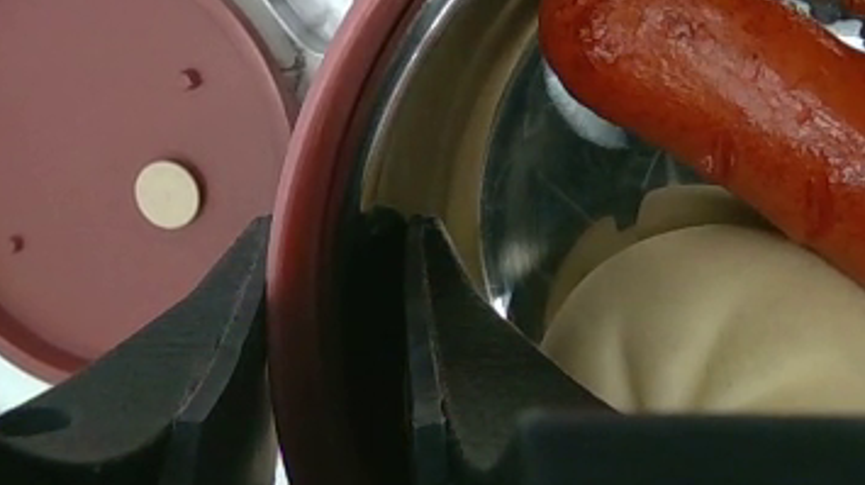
Operator: As the wrist camera sees it, which direction, left or right, brings the gripper toward contact with the red sausage?
Robot: right
Operator: If the aim is to nudge the red sausage so it ends up further from the maroon lid, should the gripper contact the red sausage on its right or left side from the camera's perspective?
Robot: left
Operator: After a vertical flip of this frame, where would the maroon lid appear: left or right?
Robot: left
Operator: A list sorted from nearest to farthest from the camera puts the maroon lid before the red sausage. Is that order correct or wrong?
Robot: wrong
Operator: To bring the camera into contact with one of the red sausage or the maroon lid, which needs less travel?
Robot: the red sausage
